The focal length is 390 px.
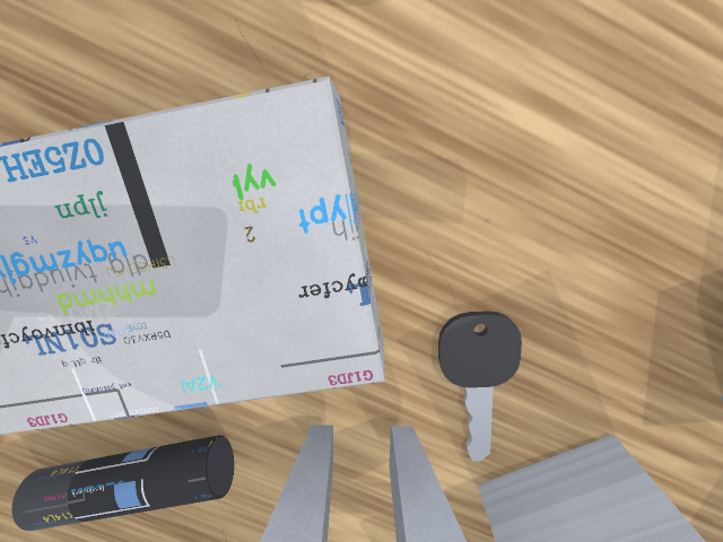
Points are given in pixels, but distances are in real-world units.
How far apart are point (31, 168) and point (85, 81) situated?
0.033 m

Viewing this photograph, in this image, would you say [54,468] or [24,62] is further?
[54,468]

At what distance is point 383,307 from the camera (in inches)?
4.54

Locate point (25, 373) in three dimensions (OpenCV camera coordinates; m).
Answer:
(-0.084, 0.026, 0.097)

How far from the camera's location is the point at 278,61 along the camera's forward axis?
0.097 m

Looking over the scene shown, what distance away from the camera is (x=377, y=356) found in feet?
0.303

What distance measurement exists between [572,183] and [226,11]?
98 millimetres

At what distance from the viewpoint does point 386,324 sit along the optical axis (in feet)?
0.383

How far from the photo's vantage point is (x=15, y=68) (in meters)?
0.100

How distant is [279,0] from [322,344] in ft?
0.275

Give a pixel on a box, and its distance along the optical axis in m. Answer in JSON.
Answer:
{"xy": [183, 261], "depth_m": 0.087}

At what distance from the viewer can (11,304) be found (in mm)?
91

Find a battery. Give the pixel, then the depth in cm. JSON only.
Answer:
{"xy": [124, 483], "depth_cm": 11.6}

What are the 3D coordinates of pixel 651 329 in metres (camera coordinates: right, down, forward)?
(0.086, 0.017, 0.114)

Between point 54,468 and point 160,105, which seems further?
point 54,468

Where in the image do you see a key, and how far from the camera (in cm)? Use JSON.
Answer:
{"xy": [479, 367], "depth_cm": 11.7}

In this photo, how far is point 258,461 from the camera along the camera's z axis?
5.23 inches

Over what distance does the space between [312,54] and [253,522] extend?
154mm

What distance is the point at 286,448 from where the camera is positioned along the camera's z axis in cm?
13.1

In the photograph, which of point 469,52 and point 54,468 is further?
point 54,468
